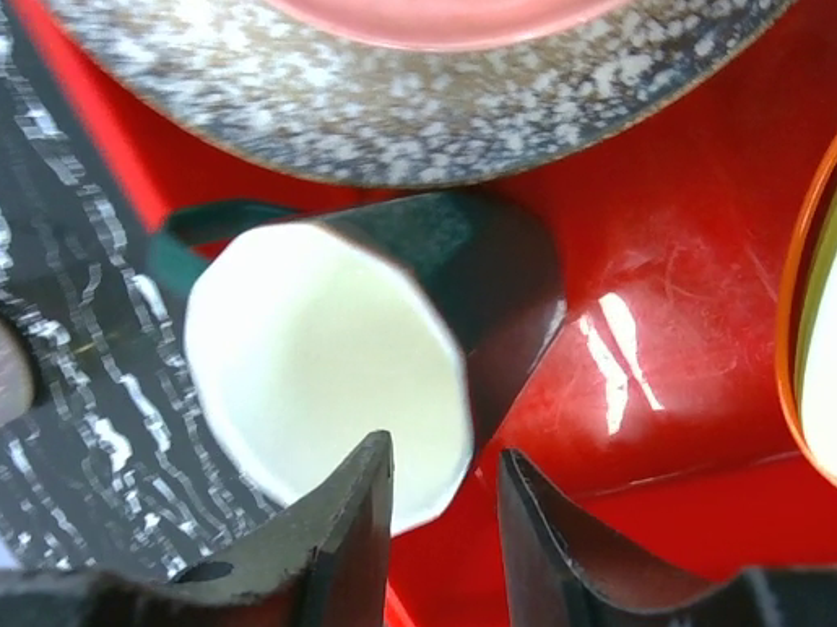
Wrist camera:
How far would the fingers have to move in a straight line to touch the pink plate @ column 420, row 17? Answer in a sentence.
Distance from the claw tips to the pink plate @ column 420, row 17 is estimated at 12.0 centimeters.
